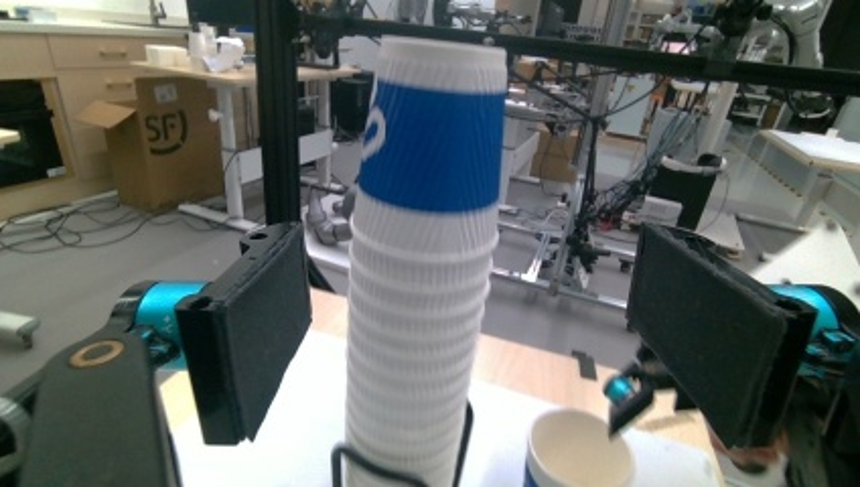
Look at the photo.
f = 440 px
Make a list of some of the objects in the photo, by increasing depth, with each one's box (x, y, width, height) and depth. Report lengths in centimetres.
1. blue and white paper cup: [347, 37, 160, 450]; 19.3 cm
2. blue and white paper cup: [523, 410, 112, 77]; 34.5 cm
3. white desk: [160, 290, 564, 197]; 52.9 cm
4. black oven: [0, 79, 63, 108]; 199.6 cm
5. white desk: [132, 63, 227, 168]; 203.9 cm
6. wooden cabinet: [0, 30, 187, 191]; 213.0 cm
7. cardboard box: [77, 77, 146, 136]; 215.9 cm
8. white desk: [738, 130, 122, 99]; 224.4 cm
9. cardboard box: [529, 128, 49, 55]; 337.1 cm

